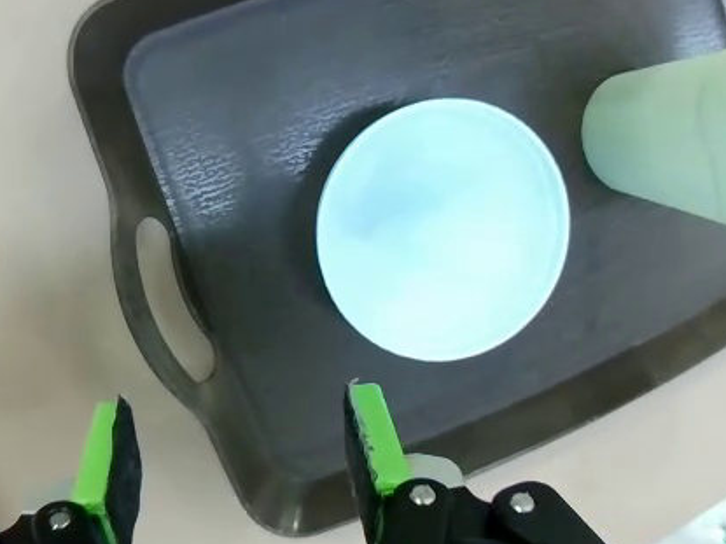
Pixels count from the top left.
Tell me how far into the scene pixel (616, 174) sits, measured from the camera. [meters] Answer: 0.309 m
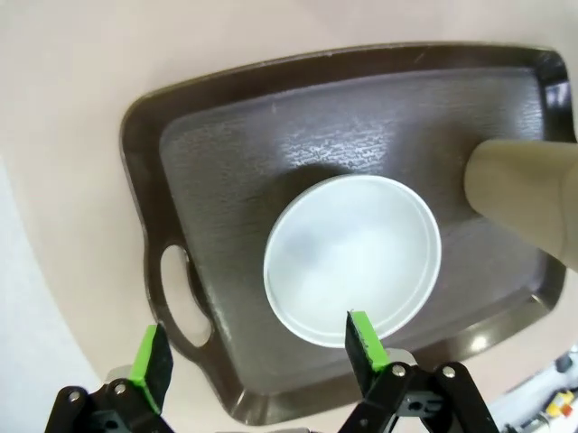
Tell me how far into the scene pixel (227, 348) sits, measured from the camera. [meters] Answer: 0.262 m
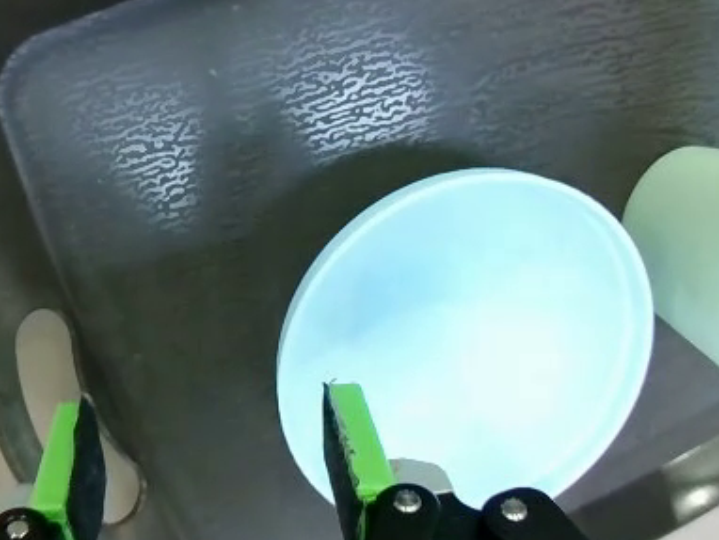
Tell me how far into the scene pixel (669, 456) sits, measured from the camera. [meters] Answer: 0.293 m
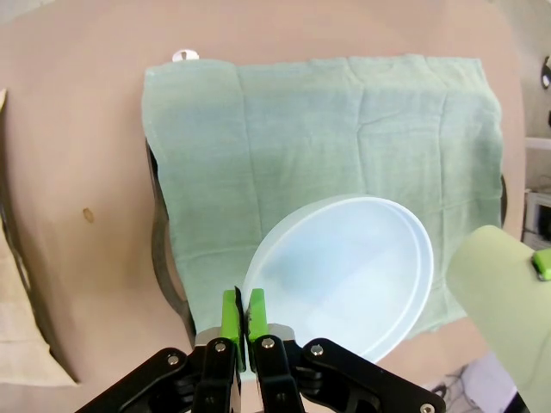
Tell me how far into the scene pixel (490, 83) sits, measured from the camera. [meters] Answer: 0.323 m
